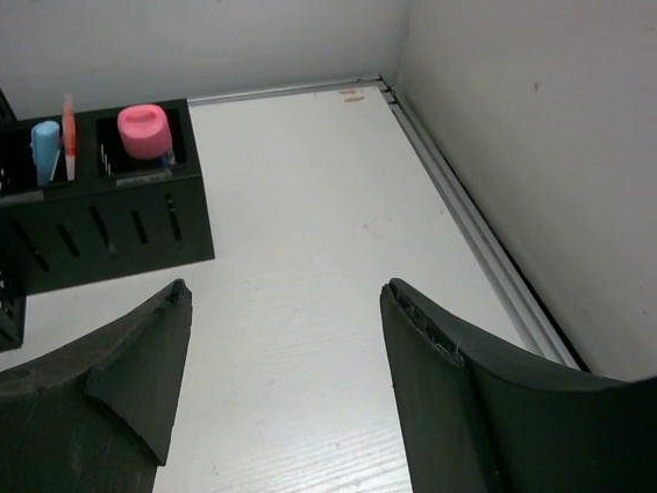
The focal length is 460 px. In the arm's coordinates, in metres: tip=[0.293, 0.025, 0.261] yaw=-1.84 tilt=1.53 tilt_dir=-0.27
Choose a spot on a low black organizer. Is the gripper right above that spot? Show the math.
Low black organizer: pixel (128, 219)
Spot straight below the gripper: (281, 467)
Error right in the image ~ -0.132 m
Error up in the image ~ 0.173 m
Image right, in the arm's axes = (cos(yaw), sin(yaw)) = (cos(-1.84), sin(-1.84)) = (-0.266, -0.964)
Image up, in the arm's axes = (-sin(yaw), cos(yaw)) = (0.964, -0.266)
Move = error right * image right + error up * image up = -0.132 * (-0.266, -0.964) + 0.173 * (0.964, -0.266) = (0.202, 0.081) m
Goal = tip + move = (0.293, 0.025) + (0.202, 0.081) = (0.495, 0.106) m
Length of the move = sqrt(0.202**2 + 0.081**2) = 0.218 m
Lined up (within 0.02 m)? 0.218 >= 0.02, so no
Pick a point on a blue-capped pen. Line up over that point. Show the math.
Blue-capped pen: pixel (45, 133)
Spot straight below the gripper: (281, 467)
Error right in the image ~ -0.203 m
Error up in the image ~ 0.229 m
Image right, in the arm's axes = (cos(yaw), sin(yaw)) = (cos(-1.84), sin(-1.84)) = (-0.266, -0.964)
Image up, in the arm's axes = (-sin(yaw), cos(yaw)) = (0.964, -0.266)
Move = error right * image right + error up * image up = -0.203 * (-0.266, -0.964) + 0.229 * (0.964, -0.266) = (0.275, 0.135) m
Goal = tip + move = (0.293, 0.025) + (0.275, 0.135) = (0.568, 0.160) m
Length of the move = sqrt(0.275**2 + 0.135**2) = 0.306 m
Lined up before the move (within 0.02 m)? 0.306 >= 0.02, so no
